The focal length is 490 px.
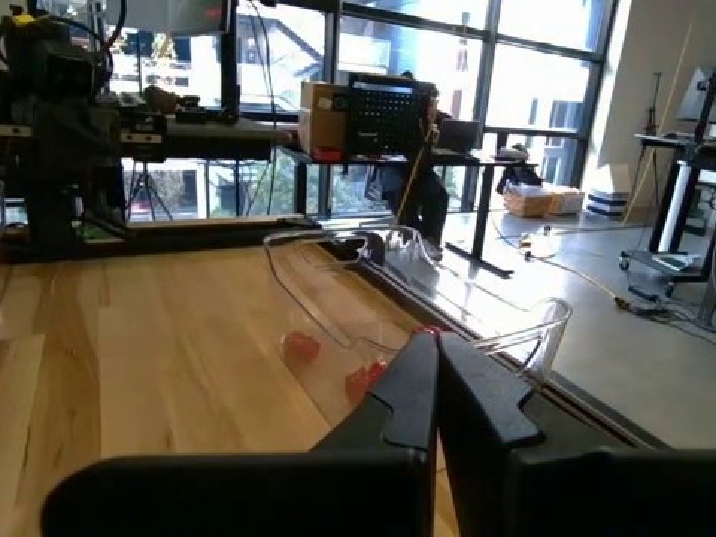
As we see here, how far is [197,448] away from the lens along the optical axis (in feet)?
1.143

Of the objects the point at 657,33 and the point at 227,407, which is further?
the point at 657,33

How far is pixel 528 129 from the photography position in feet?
16.326

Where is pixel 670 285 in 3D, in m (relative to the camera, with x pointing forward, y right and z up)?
(3.155, 2.156, -0.119)

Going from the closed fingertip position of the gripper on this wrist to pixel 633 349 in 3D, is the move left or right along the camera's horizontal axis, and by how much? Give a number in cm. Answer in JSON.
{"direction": "right", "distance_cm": 140.1}

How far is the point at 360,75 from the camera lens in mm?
2453

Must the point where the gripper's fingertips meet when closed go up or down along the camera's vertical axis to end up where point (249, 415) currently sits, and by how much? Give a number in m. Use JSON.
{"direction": "down", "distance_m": 0.096}

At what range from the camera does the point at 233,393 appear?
1.349ft

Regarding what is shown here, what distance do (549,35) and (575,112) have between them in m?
0.894

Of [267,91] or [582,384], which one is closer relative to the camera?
[582,384]

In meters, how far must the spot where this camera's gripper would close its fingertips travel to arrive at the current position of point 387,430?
0.048

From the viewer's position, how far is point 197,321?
53.0 cm

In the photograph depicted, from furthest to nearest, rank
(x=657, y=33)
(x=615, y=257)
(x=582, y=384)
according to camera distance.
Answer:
(x=657, y=33), (x=615, y=257), (x=582, y=384)

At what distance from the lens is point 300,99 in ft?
8.358

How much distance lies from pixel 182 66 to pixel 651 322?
3328mm

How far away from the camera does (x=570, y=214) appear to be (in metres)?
5.189

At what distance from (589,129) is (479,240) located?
274.7cm

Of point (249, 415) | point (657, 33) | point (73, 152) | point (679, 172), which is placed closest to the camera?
point (249, 415)

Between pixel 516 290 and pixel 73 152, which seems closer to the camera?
pixel 73 152

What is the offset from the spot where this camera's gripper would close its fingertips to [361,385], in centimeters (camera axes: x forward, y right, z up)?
(28.6, -1.6, -7.6)

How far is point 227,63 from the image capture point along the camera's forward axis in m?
1.505

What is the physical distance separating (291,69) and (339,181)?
93.4cm

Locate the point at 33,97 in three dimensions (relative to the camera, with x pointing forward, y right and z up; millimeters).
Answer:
(538, -343, 181)

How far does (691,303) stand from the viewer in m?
3.021

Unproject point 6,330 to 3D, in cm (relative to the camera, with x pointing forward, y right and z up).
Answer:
(48.6, -33.5, -5.9)

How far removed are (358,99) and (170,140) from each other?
1.622 m

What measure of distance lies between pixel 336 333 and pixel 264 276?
0.187 m
